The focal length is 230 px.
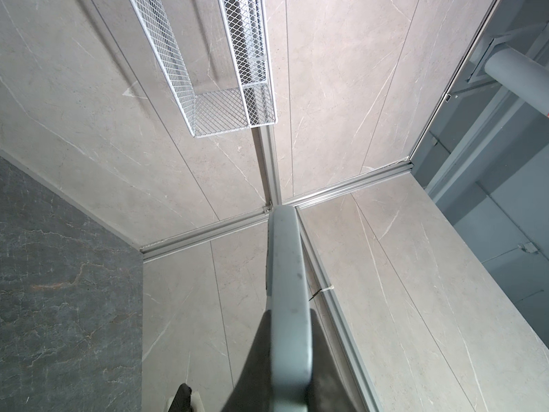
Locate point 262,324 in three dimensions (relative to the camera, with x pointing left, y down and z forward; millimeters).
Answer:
(4, 39, 84)

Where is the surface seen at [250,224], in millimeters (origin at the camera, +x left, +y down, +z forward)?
(75, 53, 772)

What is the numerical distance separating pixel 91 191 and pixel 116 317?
25.6 centimetres

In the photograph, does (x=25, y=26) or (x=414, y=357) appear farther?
(x=414, y=357)

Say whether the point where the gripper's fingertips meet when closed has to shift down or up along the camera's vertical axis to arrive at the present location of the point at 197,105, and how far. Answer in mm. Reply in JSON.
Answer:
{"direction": "up", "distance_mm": 203}

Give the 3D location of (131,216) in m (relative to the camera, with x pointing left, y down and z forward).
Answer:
(0.358, 0.023, 0.615)

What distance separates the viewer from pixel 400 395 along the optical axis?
20.81 inches

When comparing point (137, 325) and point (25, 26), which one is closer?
point (25, 26)

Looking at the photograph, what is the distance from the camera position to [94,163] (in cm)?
46.9

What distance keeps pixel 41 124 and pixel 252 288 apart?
1.793ft

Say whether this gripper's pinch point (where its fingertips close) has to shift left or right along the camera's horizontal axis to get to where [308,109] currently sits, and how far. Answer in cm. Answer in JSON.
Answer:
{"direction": "right", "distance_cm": 7.3}

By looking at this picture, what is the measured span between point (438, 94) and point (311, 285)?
61.7cm

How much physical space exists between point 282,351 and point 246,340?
630 mm

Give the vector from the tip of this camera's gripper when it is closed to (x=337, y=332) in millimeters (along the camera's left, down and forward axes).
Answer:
(-156, 253, 494)

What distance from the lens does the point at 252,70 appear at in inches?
14.98

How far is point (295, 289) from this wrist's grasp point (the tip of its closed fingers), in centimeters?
2.6

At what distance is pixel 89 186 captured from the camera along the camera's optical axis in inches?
19.93

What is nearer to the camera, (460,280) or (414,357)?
(414,357)

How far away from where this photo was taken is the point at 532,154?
1.980 m

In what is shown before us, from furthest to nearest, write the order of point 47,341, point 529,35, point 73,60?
point 529,35, point 47,341, point 73,60

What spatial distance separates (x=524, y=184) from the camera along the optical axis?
212.5cm

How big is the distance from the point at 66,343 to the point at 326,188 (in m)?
0.697

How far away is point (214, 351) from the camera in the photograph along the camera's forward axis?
0.618 metres

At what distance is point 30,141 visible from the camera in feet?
1.322

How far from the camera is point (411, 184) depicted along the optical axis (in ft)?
2.627

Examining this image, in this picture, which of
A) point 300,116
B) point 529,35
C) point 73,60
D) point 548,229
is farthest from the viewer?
point 548,229

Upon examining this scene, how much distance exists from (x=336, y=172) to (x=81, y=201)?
2.174 feet
